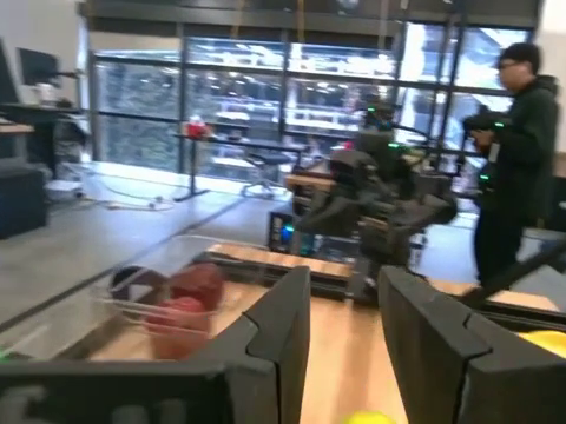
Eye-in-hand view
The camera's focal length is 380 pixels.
### What distance is there between the surface at (234, 83) and the surface at (6, 28)?
2.40m

### What distance is there between the surface at (440, 257) and the surface at (93, 103)?
4.87m

### What distance is there between the surface at (255, 232) and the surface at (243, 39)?
2.60m

### In this picture, how far from the camera is the surface at (243, 39)?
4.75m

### Tell me if the surface at (234, 83) is nearer to the camera than 7m.
yep

### Let me know the depth of the surface at (221, 51).
4.86m

